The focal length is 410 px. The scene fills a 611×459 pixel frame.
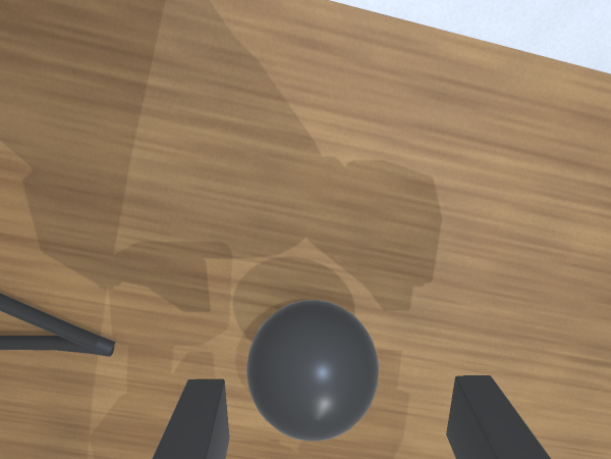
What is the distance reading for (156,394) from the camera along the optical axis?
155 millimetres

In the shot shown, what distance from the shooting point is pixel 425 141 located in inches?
4.60

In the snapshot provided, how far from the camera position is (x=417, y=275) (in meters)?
0.135

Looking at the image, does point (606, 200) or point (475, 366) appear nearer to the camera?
point (606, 200)

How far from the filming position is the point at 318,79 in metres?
0.109

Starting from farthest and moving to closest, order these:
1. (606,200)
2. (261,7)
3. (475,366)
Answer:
(475,366), (606,200), (261,7)

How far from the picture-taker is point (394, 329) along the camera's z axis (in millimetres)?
144

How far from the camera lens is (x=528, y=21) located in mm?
105

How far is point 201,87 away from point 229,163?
0.022 metres

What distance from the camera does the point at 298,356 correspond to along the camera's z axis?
4.22 inches

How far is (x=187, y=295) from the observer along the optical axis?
0.137 meters

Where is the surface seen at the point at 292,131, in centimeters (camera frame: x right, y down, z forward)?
(-0.4, -2.8, 11.5)

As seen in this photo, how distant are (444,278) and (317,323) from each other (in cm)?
5.0

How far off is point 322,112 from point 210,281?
65 mm

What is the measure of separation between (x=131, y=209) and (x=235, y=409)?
0.285 feet

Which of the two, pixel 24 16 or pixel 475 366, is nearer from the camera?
pixel 24 16

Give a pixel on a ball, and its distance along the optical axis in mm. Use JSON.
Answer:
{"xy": [313, 370], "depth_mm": 105}

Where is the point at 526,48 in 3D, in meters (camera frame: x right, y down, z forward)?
(0.060, -0.049, 0.107)
